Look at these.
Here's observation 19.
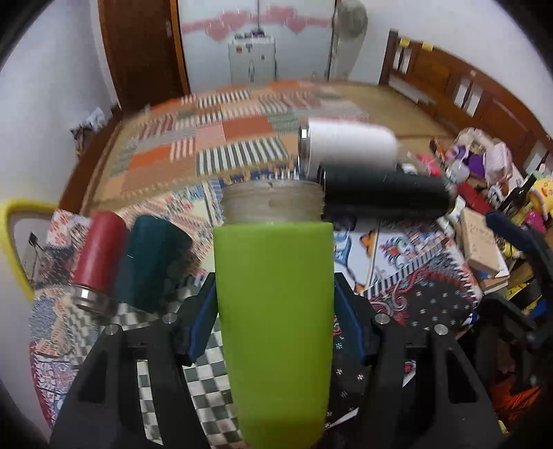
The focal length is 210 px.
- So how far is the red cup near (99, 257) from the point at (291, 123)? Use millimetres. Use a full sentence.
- The straight-line distance between the red cup near (99, 257) and the point at (291, 123) is 785 mm.
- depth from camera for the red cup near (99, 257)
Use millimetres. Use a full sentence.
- The depth at the red cup near (99, 257) is 174 mm.
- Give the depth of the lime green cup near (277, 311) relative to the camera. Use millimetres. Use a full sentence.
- From the viewpoint of this photo, the lime green cup near (277, 311) is 91 mm away.
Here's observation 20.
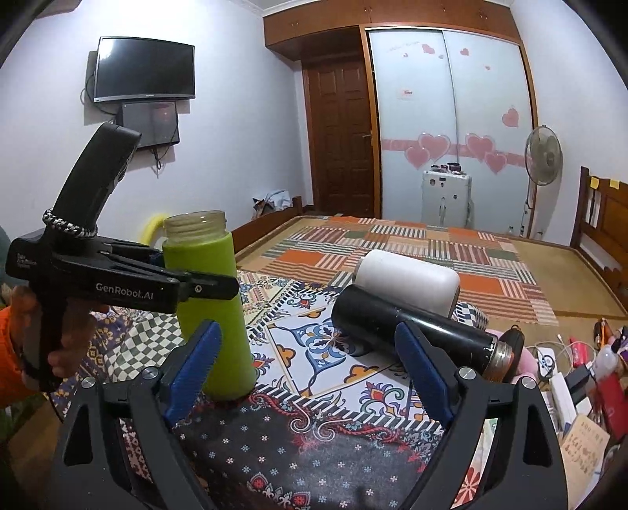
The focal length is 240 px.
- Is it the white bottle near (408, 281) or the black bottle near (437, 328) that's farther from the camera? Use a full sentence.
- Ranking the white bottle near (408, 281) and the black bottle near (437, 328) by depth, the farther comes out as the white bottle.
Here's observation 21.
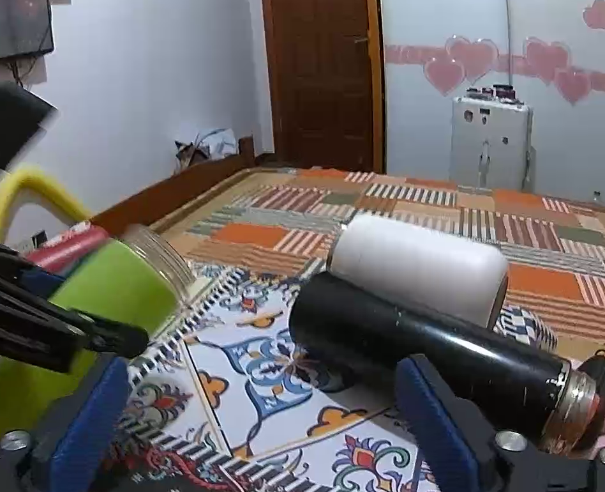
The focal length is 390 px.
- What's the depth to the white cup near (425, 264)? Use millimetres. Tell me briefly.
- The depth of the white cup near (425, 264) is 271 mm.
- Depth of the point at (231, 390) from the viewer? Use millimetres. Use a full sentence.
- The distance between the lens and the point at (231, 390) is 263 mm.
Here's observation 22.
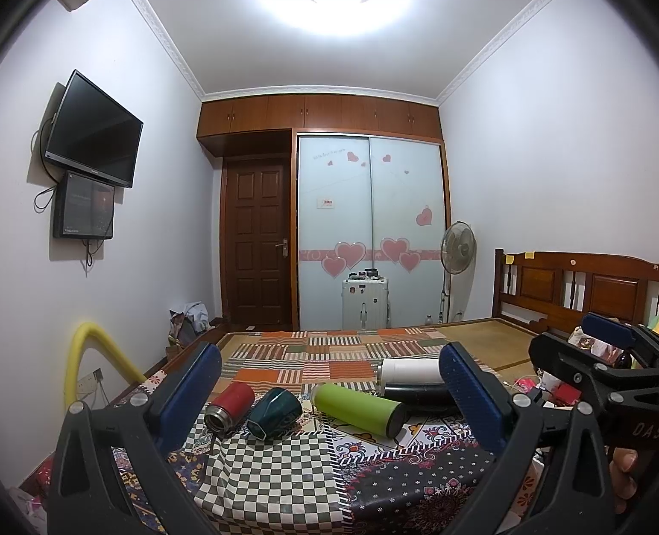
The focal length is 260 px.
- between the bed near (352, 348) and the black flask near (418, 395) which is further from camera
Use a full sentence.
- Of the two, the bed near (352, 348) and the black flask near (418, 395), the farther is the bed.
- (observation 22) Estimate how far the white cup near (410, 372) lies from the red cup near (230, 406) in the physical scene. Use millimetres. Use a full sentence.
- The red cup near (230, 406) and the white cup near (410, 372) sit about 344 mm from each other.
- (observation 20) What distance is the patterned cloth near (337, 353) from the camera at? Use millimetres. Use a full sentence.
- The patterned cloth near (337, 353) has a depth from the camera of 273 mm.
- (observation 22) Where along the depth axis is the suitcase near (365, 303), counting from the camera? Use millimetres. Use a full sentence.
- Looking through the camera, the suitcase near (365, 303) is about 2038 mm away.
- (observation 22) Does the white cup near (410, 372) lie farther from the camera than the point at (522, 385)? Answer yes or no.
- No.
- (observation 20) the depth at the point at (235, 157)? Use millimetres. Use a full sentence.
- The distance between the lens and the point at (235, 157) is 1796 mm.
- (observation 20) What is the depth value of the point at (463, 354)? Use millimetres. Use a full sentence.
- The point at (463, 354) has a depth from the camera of 177 mm.
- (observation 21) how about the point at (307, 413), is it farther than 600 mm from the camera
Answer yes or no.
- No.
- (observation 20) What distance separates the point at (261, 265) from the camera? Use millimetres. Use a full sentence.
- The point at (261, 265) lies at roughly 948 mm from the camera.
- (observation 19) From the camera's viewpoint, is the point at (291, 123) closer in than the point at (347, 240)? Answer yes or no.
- No.
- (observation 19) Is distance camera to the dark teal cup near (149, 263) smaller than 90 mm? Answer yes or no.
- No.
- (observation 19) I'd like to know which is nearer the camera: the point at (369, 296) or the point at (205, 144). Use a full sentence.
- Between the point at (369, 296) and the point at (205, 144), the one more in the foreground is the point at (369, 296).
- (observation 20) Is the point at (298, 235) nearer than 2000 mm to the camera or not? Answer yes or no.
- Yes.
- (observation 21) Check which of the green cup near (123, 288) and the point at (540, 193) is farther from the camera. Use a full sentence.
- Of the two, the green cup near (123, 288) and the point at (540, 193), the farther is the point at (540, 193).
